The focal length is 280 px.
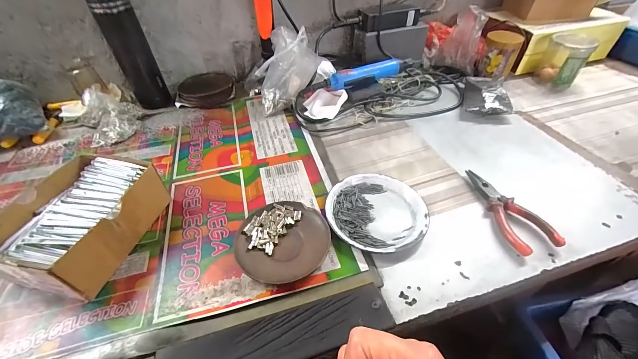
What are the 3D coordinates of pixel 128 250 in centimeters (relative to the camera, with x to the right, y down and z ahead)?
(-23.4, 8.8, 34.8)

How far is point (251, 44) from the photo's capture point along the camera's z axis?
2.039 feet

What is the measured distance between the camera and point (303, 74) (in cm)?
55.7

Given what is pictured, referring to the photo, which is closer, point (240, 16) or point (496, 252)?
point (496, 252)

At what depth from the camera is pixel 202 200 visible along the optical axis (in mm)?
417

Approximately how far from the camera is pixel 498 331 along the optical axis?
0.45m

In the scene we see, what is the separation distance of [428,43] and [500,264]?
58.5cm

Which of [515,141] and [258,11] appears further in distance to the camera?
[258,11]

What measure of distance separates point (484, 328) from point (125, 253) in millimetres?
544

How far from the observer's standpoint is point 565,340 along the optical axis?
407mm

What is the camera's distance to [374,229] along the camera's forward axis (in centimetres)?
37.0

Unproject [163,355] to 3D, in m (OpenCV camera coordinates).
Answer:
(-0.146, 0.165, 0.266)

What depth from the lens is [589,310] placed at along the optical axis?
15.46 inches

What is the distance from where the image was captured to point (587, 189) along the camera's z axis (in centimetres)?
42.0

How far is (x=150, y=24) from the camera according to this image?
563mm

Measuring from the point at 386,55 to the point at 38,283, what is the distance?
697 millimetres

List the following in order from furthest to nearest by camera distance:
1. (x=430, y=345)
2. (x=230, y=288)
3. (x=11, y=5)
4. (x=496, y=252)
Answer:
(x=11, y=5), (x=496, y=252), (x=230, y=288), (x=430, y=345)

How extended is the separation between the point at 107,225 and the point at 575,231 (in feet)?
1.87

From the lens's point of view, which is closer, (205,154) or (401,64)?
(205,154)

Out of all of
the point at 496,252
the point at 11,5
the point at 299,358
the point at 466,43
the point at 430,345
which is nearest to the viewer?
the point at 430,345

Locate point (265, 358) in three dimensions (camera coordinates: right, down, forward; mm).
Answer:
(-50, 167, 263)

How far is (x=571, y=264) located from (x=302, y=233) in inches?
12.82

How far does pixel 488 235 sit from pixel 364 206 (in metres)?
0.17
